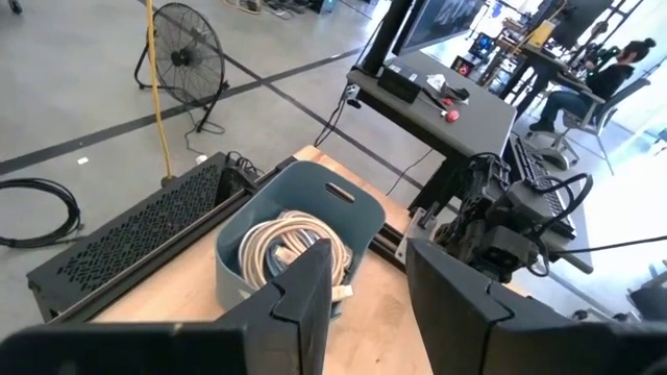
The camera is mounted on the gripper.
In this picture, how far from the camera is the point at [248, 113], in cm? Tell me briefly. The z-distance from the camera to the point at [248, 113] is 241.5 cm.
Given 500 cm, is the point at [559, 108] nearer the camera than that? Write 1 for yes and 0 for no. 1
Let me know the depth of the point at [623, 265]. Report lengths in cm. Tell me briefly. In this image, the depth of the point at [623, 265] is roughly 279.5 cm.
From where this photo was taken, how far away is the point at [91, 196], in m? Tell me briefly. The camera is separated from the point at [91, 196] by 1.491 m.
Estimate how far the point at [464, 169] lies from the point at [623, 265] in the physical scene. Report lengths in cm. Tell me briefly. Measured point to point, the point at [623, 265] and the point at [464, 169] are 292.7 cm apart.
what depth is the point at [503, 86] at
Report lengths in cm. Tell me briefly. Relative to the camera, the point at [503, 86] sits at a depth of 373.1 cm.
